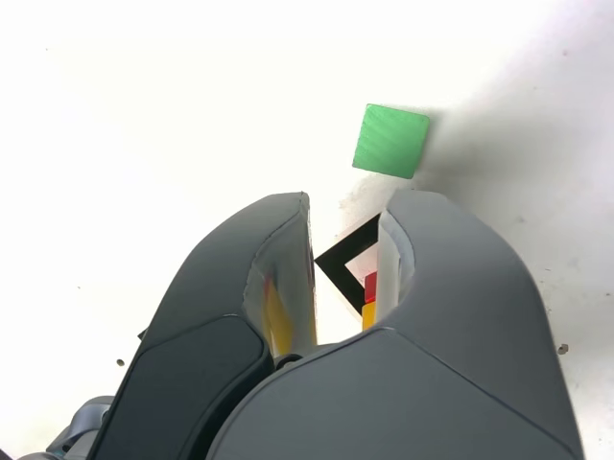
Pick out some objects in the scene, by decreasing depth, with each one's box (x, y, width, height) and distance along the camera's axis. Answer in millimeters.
red block: [365, 272, 12, 32], 296 mm
green cube: [352, 104, 78, 74], 238 mm

